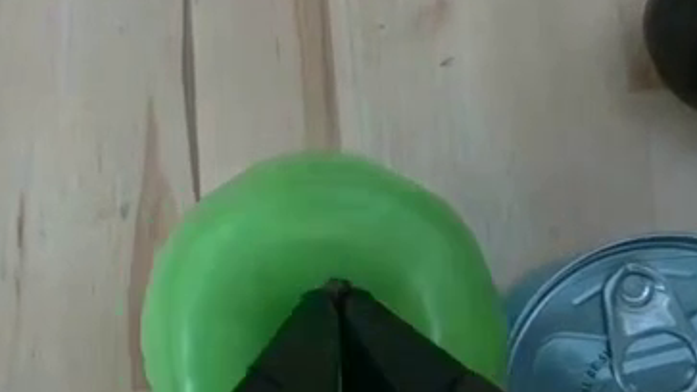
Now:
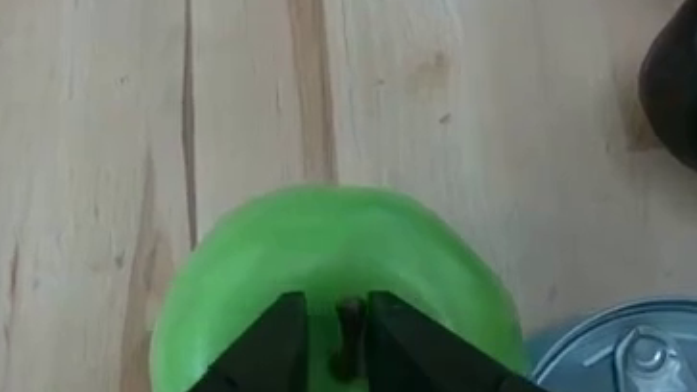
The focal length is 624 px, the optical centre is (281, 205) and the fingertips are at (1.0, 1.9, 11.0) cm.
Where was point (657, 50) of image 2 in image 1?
out of view
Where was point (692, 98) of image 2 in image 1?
out of view
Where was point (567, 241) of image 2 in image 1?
[564, 182]
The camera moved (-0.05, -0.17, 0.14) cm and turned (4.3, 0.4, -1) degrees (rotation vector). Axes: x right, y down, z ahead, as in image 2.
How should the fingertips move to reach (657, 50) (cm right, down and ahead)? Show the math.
In image 1: out of view, so can't triangulate
Depth by eye ≈ 16.7 cm
Right of the camera = (x - centre x) × depth / focal length = (657 - 281) × 16.7 / 624 = 10.1 cm
Down from the camera = (y - centre y) × depth / focal length = (50 - 205) × 16.7 / 624 = -4.1 cm
Offset = (right, down, depth) - fingertips = (10.1, -4.1, 16.7) - (1.0, 1.9, 11.0) = (9.1, -6.0, 5.7) cm
Would closing now pinch that exact spot? no
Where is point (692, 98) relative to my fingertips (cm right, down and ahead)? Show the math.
In image 1: out of view, so can't triangulate
Depth by eye ≈ 15.4 cm
Right of the camera ≈ 10.3 cm
Down from the camera ≈ -2.7 cm
Offset = (right, down, depth) - fingertips = (10.3, -2.7, 15.4) - (1.0, 1.9, 11.0) = (9.3, -4.6, 4.4) cm
Would closing now pinch that exact spot? no
